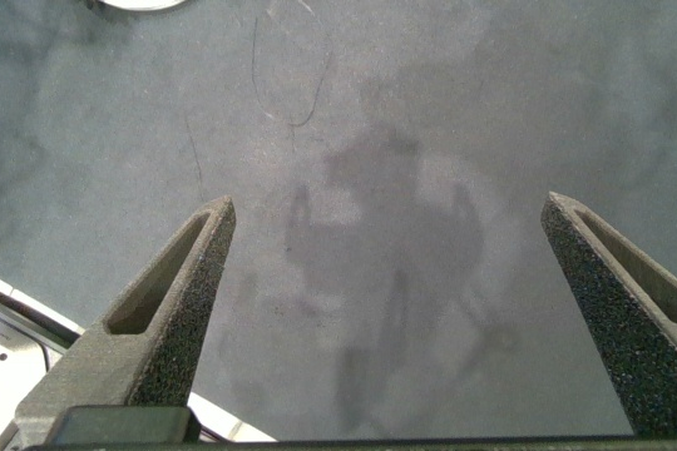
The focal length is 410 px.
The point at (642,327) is seven inches above the table.
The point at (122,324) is eight inches above the table.
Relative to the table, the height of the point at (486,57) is zero inches.
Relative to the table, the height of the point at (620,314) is seven inches.
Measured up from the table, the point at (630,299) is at seven inches.
